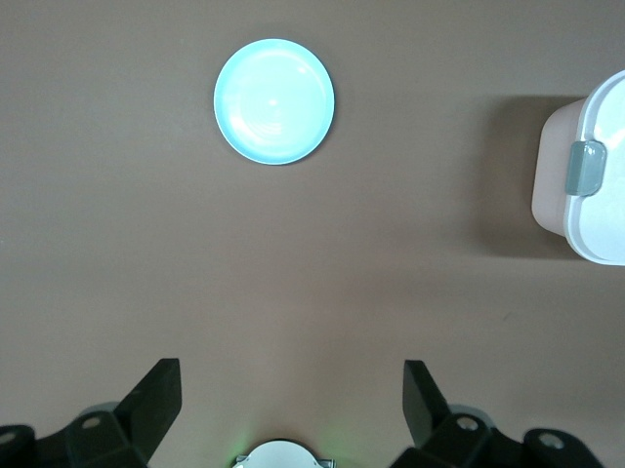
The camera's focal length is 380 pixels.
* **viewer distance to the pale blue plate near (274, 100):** 0.59 m
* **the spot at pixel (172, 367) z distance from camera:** 0.15 m
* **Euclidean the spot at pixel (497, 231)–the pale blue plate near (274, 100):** 0.42 m
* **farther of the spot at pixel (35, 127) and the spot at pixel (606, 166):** the spot at pixel (35, 127)
